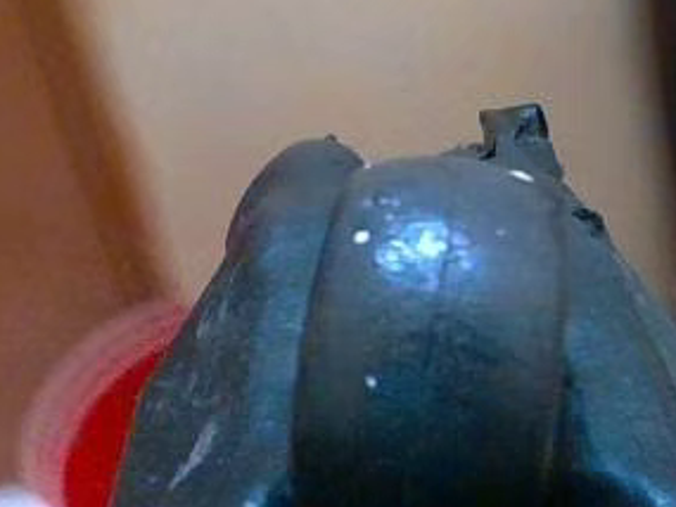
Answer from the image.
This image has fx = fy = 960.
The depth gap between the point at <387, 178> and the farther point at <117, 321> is 84.1 centimeters.
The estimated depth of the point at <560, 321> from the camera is 6.4 centimeters.
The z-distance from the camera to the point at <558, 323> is 6.4 centimeters.
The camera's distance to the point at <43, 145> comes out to 79.3 centimeters.
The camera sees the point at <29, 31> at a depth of 72.7 centimeters.
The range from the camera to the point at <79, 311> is 89.6 centimeters.
